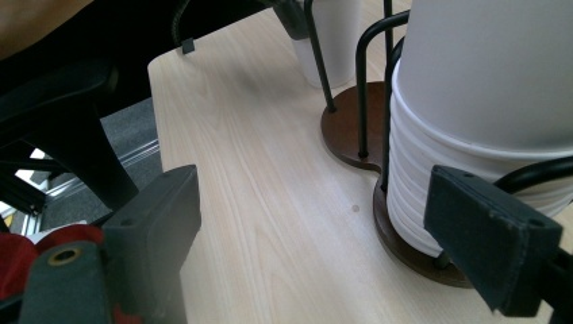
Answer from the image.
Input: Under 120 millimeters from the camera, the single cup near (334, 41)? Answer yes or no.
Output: No.
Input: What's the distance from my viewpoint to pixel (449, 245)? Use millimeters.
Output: Approx. 87 millimeters.
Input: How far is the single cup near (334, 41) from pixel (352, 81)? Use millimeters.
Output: Approx. 56 millimeters.
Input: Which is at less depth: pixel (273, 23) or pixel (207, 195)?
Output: Pixel (207, 195).
